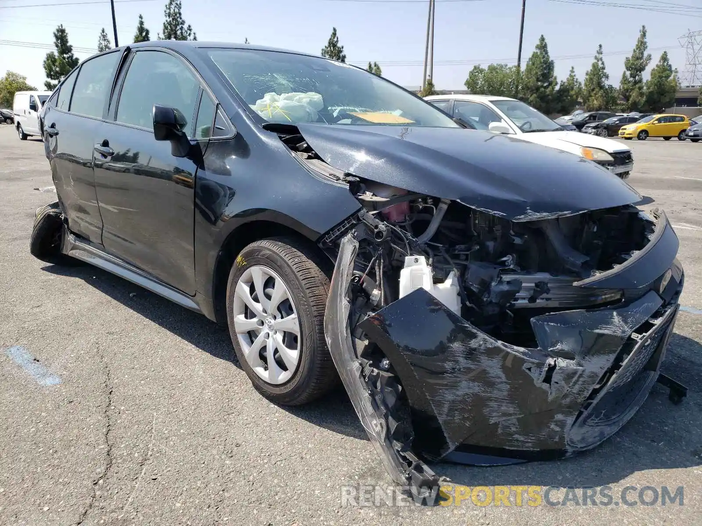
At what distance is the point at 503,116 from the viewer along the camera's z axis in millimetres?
8648

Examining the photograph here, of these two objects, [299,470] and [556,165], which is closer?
[299,470]

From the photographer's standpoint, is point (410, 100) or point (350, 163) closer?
point (350, 163)

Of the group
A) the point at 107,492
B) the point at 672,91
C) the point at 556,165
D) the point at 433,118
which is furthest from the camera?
the point at 672,91

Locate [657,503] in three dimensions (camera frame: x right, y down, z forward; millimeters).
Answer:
(1136, 892, 2021)

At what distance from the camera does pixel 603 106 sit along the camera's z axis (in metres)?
51.8

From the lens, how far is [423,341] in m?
2.01

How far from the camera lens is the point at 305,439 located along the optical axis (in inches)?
95.4

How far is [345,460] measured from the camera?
2283mm

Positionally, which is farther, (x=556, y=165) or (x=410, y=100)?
(x=410, y=100)

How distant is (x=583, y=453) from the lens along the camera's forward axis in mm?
2307

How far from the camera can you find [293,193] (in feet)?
7.99

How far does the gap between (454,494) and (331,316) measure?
825mm

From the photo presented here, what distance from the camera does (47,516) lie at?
6.43 feet

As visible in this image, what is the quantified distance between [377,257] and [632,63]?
193ft

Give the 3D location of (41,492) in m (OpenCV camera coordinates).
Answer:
(-1.18, 0.88, 2.08)

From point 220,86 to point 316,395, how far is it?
1694 mm

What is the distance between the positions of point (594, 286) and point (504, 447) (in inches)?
28.6

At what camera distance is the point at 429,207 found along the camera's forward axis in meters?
2.48

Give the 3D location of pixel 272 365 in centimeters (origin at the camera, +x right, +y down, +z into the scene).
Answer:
(-37, 49, 259)

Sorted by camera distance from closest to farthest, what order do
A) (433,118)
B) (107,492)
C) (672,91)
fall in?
(107,492) → (433,118) → (672,91)

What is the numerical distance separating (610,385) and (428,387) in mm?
682

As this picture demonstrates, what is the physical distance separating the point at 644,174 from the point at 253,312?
12.5 meters
